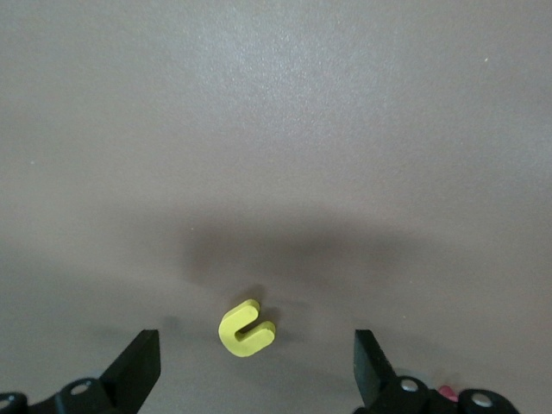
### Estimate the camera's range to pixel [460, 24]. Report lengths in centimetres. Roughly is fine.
About 14 centimetres.

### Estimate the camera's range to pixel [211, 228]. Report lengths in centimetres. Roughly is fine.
About 16 centimetres.

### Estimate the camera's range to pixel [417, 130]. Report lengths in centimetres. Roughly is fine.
About 15 centimetres.

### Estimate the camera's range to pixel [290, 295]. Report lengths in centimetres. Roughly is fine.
About 16 centimetres.

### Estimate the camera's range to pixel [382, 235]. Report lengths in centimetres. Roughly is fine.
About 16 centimetres.

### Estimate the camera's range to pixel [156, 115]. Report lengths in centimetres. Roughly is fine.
About 15 centimetres.

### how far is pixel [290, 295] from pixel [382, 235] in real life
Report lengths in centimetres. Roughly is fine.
Roughly 5 centimetres.

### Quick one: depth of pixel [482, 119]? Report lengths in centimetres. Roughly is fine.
15 centimetres, roughly.

